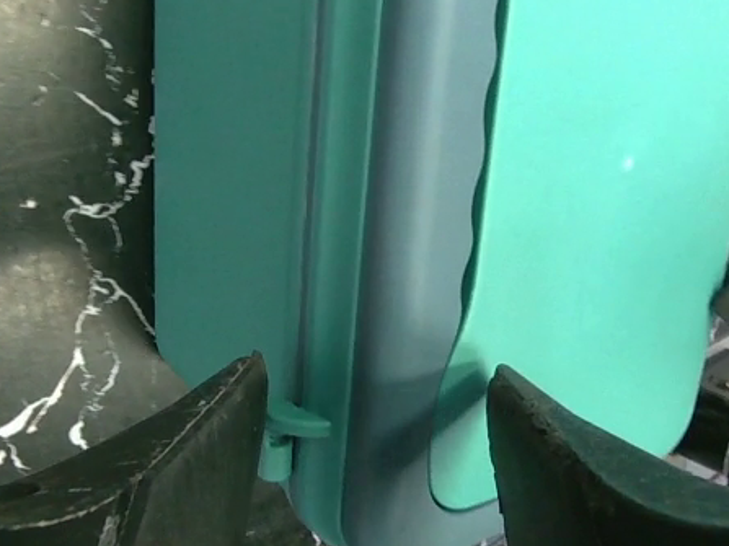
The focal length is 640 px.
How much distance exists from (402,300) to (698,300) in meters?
0.134

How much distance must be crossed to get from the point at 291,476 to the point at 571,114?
10.5 cm

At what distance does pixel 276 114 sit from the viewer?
5.76 inches

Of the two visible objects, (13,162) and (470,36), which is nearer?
(470,36)

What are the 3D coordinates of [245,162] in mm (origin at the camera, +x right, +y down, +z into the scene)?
(-30, -28, 162)

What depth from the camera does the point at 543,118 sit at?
0.139 m

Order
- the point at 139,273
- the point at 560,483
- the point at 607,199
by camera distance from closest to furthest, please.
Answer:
the point at 560,483 < the point at 607,199 < the point at 139,273

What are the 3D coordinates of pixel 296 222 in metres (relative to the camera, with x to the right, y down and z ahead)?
(-0.015, -0.011, 0.140)

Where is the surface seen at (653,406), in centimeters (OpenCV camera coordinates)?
(9.5, 4.4, 20.5)

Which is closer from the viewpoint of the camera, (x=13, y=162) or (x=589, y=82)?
(x=589, y=82)

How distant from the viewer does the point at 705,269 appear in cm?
20.8

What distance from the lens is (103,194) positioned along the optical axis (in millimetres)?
239

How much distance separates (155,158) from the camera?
224mm

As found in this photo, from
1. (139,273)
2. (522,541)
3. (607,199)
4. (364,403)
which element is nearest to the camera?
(522,541)

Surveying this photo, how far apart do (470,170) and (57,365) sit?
187 millimetres

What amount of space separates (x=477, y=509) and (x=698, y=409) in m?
0.444

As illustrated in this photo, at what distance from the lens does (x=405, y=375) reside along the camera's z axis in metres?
0.131

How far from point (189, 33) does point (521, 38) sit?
10.5 centimetres

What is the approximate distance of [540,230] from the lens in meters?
0.147

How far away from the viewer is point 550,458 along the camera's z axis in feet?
0.299

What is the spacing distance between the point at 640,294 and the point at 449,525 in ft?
0.284

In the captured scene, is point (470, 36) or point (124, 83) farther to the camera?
point (124, 83)

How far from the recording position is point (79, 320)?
24.3 cm
